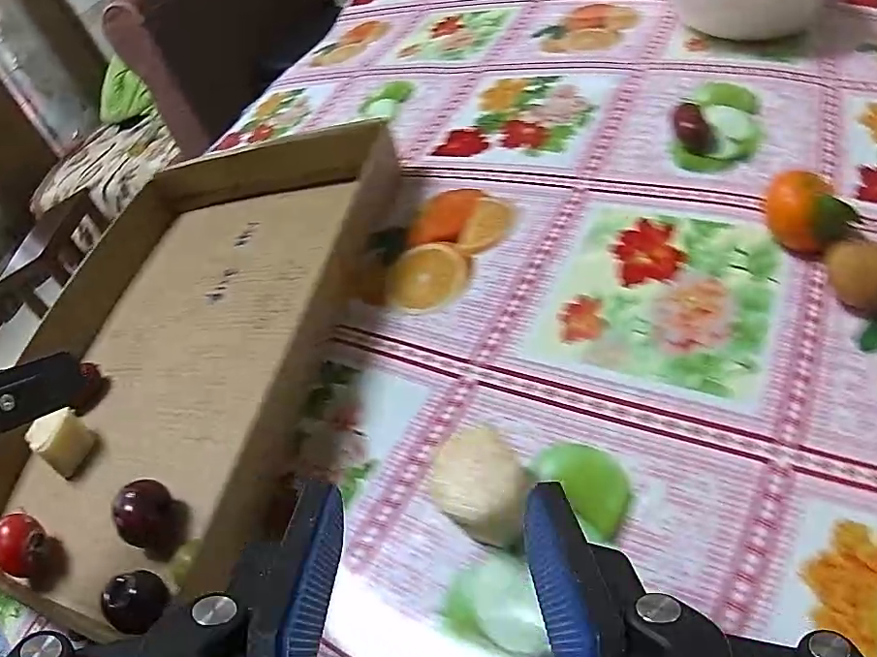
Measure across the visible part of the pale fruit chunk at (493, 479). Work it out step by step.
Physical size ≈ 2.7 cm
Edges: (452, 520), (518, 455)
Apparent size = √((518 − 452)² + (520 − 455)²) = 93 px
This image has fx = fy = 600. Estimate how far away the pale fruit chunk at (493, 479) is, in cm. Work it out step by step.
Depth = focal length × physical size ÷ apparent size = 600 × 2.7 ÷ 93 = 17.4 cm
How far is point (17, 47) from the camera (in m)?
2.37
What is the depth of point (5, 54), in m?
2.32
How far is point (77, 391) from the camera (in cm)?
18.1
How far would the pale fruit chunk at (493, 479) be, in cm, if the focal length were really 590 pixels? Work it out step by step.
Depth = focal length × physical size ÷ apparent size = 590 × 2.7 ÷ 93 = 17.1 cm
